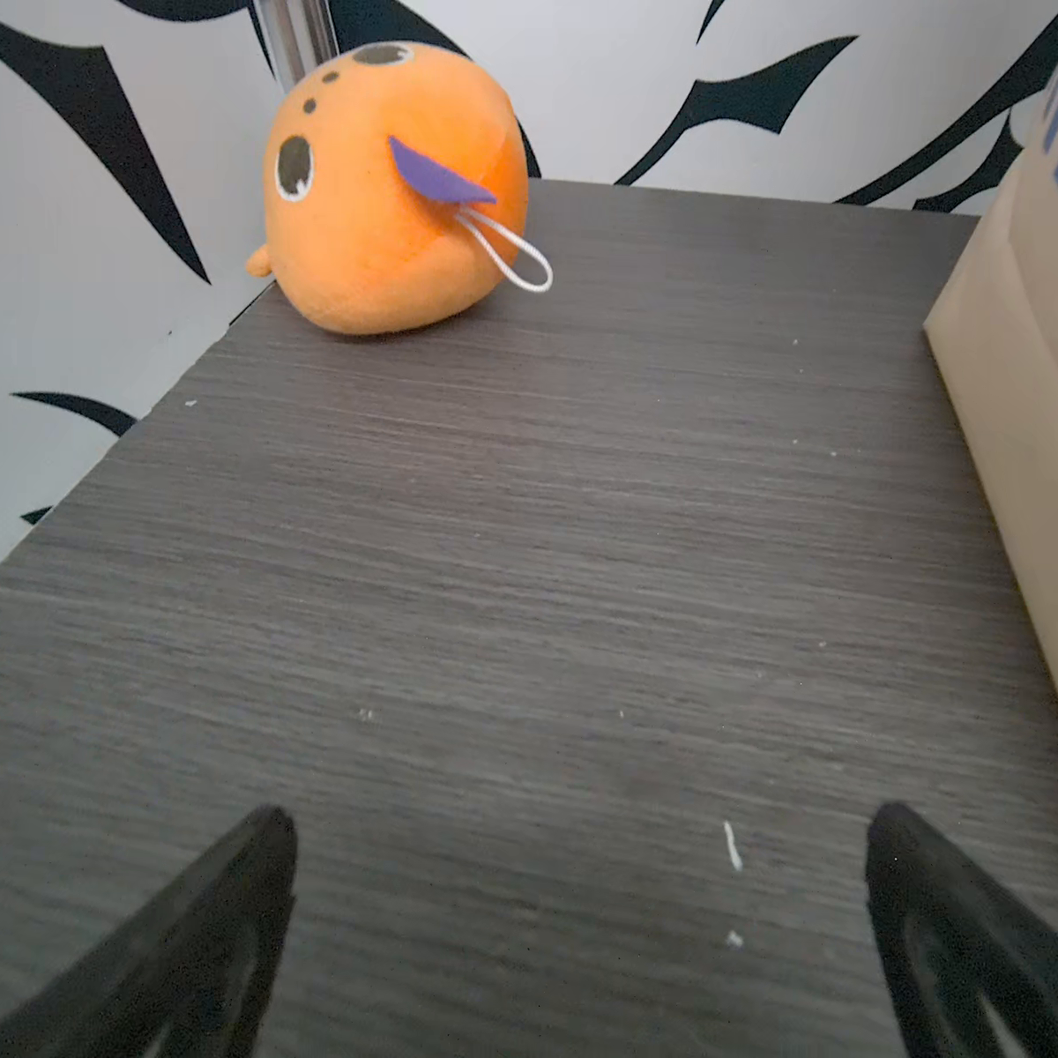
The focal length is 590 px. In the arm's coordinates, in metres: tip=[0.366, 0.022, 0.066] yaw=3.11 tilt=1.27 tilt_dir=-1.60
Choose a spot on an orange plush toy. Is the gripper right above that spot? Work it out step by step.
Orange plush toy: at (392, 193)
Spot straight below the gripper: (566, 932)
Error right in the picture ≈ -0.064 m
Error up in the picture ≈ 0.195 m
Picture right, in the arm's axes = (cos(yaw), sin(yaw)) = (cos(3.11), sin(3.11)) = (-1.000, 0.032)
Picture up, in the arm's axes = (-sin(yaw), cos(yaw)) = (-0.032, -1.000)
Move = error right · picture right + error up · picture up = -0.064 · (-1.000, 0.032) + 0.195 · (-0.032, -1.000) = (0.058, -0.197) m
New position = tip + move = (0.366, 0.022) + (0.058, -0.197) = (0.424, -0.175) m
Length of the move = √(0.058² + (-0.197)²) = 0.205 m
Lined up (within 0.02 m)? 0.205 ≥ 0.02, so no
